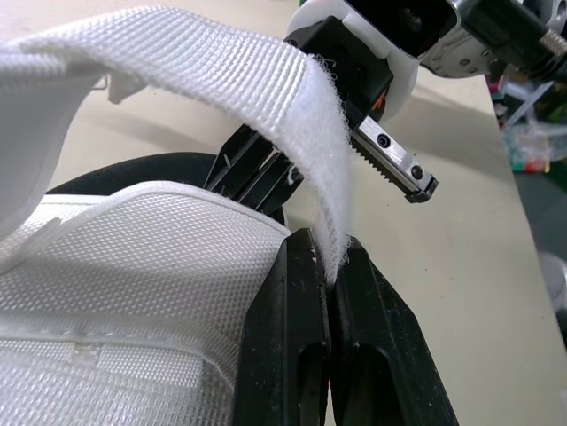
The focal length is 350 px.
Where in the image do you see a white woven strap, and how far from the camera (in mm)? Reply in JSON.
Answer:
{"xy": [222, 71], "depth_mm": 62}

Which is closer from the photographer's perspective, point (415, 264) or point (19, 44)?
point (19, 44)

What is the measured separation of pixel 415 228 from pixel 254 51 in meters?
0.140

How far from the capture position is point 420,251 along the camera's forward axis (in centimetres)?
17.3

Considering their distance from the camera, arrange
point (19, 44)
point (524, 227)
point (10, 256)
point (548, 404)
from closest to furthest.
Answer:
point (19, 44) < point (10, 256) < point (548, 404) < point (524, 227)

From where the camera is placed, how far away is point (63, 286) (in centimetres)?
8.2

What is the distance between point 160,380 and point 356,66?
12.0 centimetres

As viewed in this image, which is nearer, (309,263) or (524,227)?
(309,263)

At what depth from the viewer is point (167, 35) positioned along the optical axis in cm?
6.3

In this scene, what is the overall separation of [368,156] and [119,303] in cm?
10.2

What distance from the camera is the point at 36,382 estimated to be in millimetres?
70

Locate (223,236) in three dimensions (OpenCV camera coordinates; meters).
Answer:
(-0.018, 0.006, 0.101)

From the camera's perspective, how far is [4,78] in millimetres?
61

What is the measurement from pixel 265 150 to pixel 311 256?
0.059 meters

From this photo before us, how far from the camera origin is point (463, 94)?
27.2cm

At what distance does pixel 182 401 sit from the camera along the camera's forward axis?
0.074 m

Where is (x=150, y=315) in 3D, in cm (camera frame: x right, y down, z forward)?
(-3.1, 2.4, 8.1)

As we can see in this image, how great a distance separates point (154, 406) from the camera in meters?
0.071
